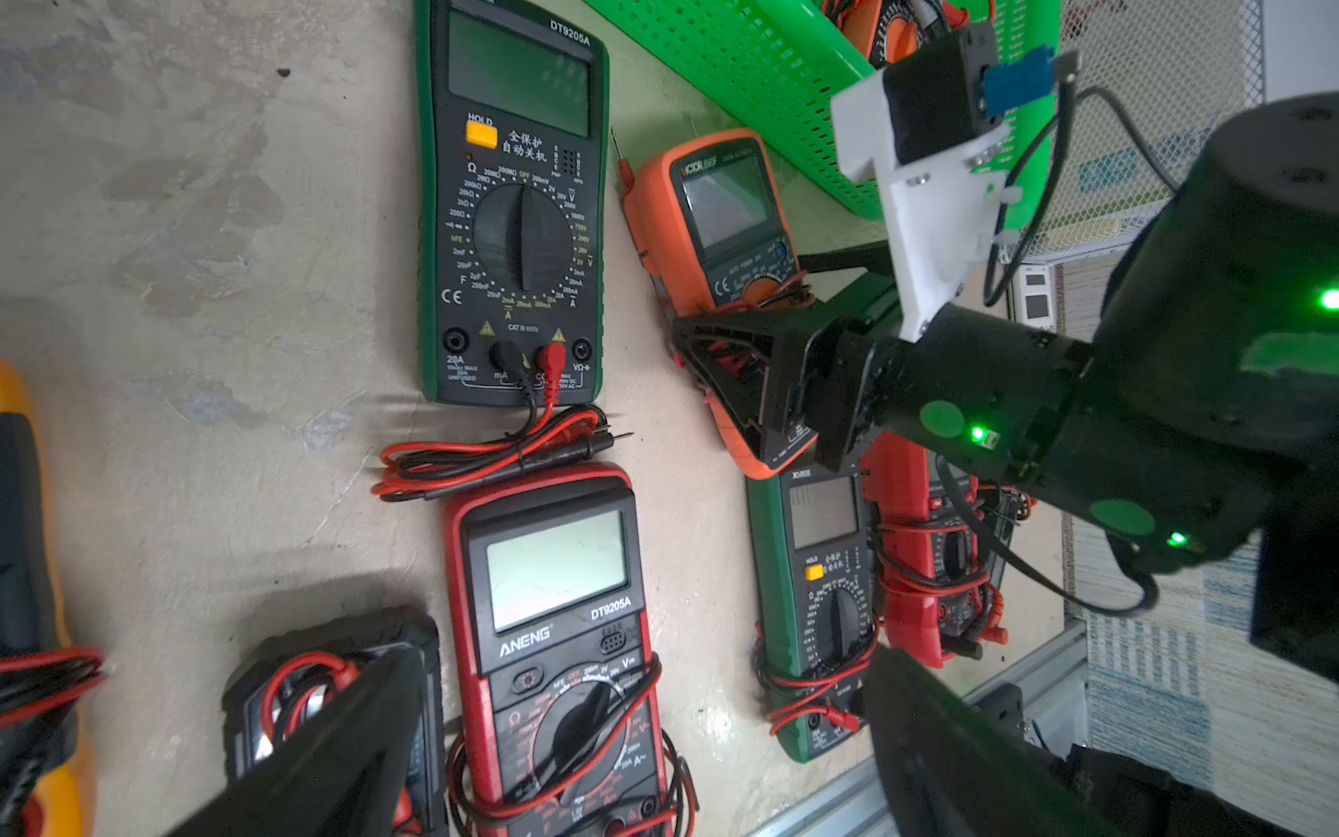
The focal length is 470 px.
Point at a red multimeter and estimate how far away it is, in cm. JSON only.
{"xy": [555, 664], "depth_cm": 19.7}
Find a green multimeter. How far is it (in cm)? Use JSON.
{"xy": [513, 71], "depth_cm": 20.1}
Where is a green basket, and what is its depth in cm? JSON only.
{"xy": [788, 62], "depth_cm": 23.1}
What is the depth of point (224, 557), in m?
0.17
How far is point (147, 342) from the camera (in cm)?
15.8
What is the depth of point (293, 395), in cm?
17.9
